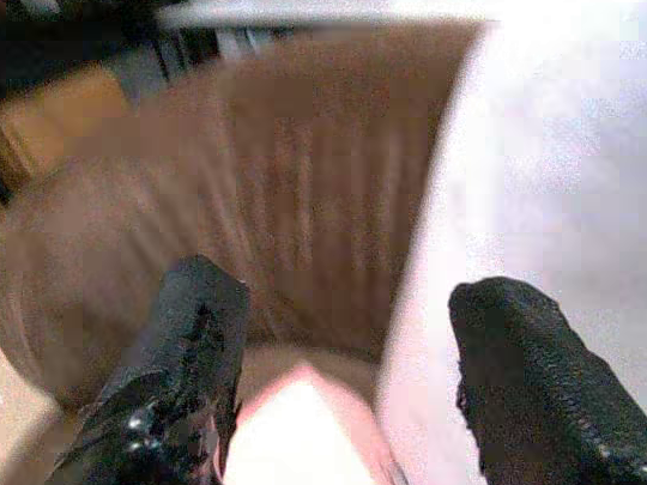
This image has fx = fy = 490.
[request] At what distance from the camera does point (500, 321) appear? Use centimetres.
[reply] 8.2 centimetres
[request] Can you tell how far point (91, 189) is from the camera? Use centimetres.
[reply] 52.5 centimetres
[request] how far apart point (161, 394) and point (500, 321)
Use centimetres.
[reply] 5.5 centimetres
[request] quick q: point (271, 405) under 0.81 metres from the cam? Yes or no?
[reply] Yes
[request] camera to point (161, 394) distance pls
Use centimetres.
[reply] 6.1 centimetres
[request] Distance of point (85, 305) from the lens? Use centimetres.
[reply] 52.9 centimetres
